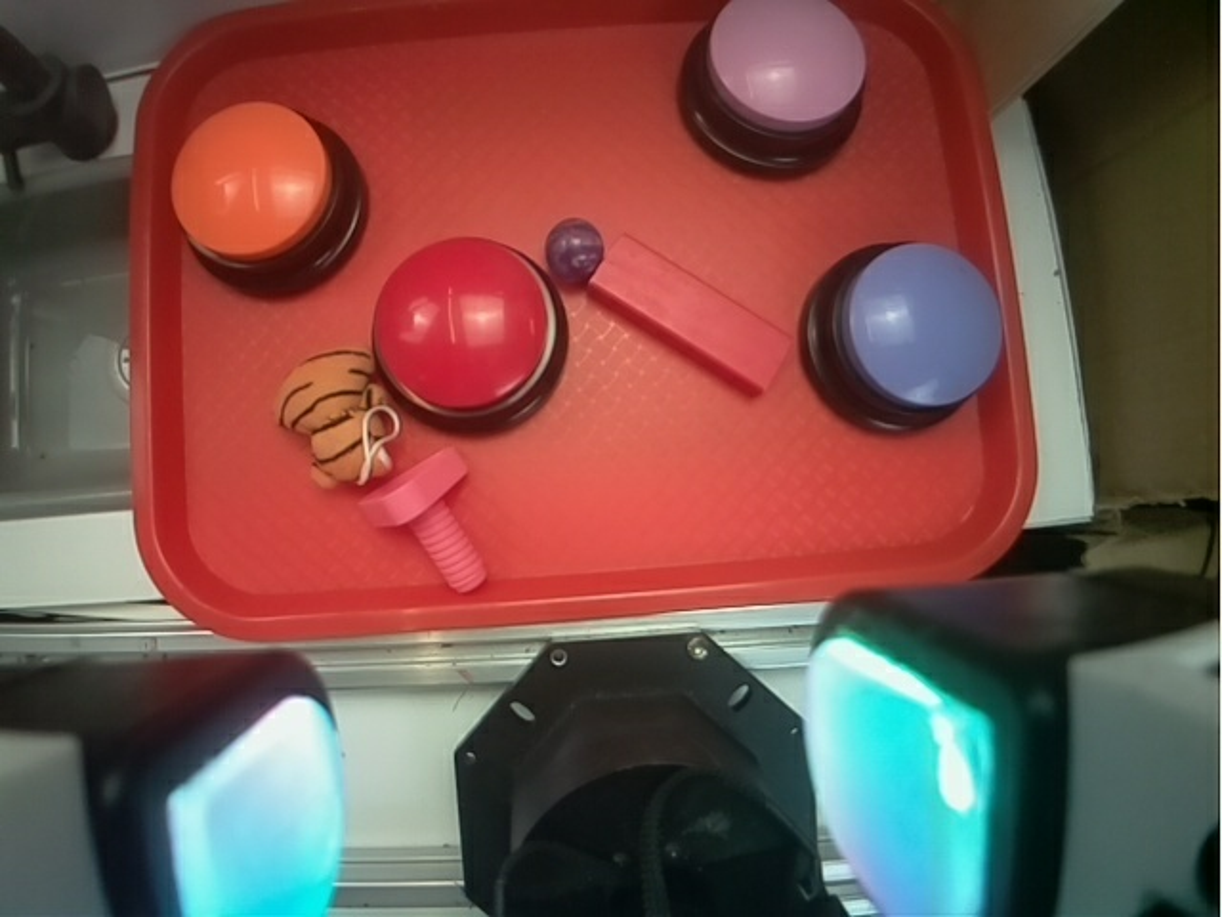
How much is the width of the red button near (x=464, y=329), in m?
0.081 meters
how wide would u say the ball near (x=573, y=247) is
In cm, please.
2.4 centimeters
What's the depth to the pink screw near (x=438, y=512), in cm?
26.8 centimeters
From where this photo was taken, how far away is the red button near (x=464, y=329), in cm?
25.1 centimeters
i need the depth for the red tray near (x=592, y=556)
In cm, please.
28.4 centimeters
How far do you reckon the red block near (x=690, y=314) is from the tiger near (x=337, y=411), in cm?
15.6 centimeters
